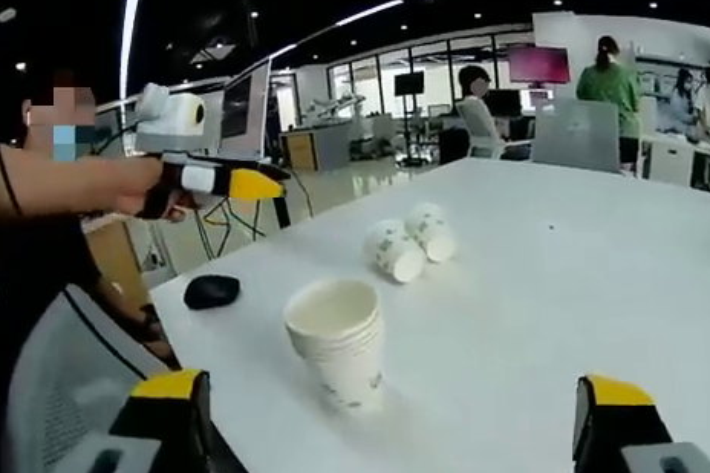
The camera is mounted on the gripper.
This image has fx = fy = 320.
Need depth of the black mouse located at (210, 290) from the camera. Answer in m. It's about 0.432 metres away.
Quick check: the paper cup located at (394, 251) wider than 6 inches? No.
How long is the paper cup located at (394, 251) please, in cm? It's 9.4 centimetres long.
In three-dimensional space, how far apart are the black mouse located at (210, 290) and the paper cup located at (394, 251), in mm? Looks like 288 millimetres.
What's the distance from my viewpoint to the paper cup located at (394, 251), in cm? Maybe 43.6 centimetres.
